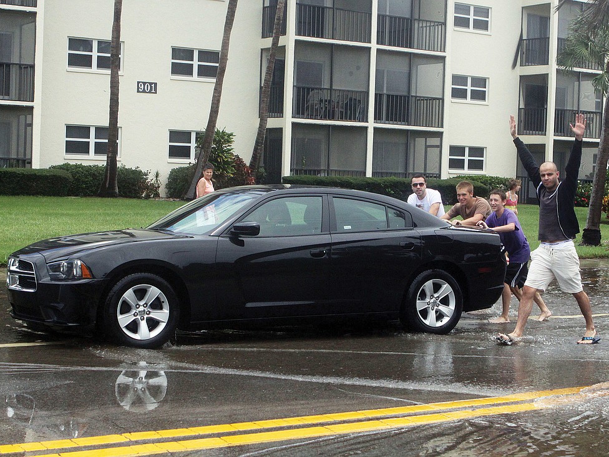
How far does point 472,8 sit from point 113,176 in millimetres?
18346

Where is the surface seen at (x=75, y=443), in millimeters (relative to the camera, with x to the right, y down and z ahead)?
(-1258, 1183, 4882)

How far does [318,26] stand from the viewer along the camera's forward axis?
34.3 meters

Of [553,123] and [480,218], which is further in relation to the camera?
[553,123]

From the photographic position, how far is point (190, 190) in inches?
1171

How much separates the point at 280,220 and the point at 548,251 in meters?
2.60

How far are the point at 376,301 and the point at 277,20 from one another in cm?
2309

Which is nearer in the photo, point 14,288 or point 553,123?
point 14,288

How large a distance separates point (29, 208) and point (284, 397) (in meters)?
18.7

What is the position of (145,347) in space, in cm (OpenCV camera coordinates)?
(-139, 103, 771)

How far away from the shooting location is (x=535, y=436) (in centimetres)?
533

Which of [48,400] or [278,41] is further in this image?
[278,41]

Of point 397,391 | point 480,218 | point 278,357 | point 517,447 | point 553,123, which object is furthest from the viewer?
point 553,123

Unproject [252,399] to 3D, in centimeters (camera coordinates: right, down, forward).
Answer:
(-36, 117, 607)

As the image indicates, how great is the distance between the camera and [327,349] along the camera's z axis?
8.10 meters

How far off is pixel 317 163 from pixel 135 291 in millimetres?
27784

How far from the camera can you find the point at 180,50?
32.8 metres

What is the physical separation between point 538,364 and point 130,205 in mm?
20138

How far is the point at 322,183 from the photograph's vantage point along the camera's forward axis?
3226 centimetres

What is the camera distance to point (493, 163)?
130 feet

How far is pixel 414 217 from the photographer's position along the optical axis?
29.9 feet

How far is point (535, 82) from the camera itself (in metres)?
40.2

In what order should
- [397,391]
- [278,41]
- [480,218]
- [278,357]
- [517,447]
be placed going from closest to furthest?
1. [517,447]
2. [397,391]
3. [278,357]
4. [480,218]
5. [278,41]
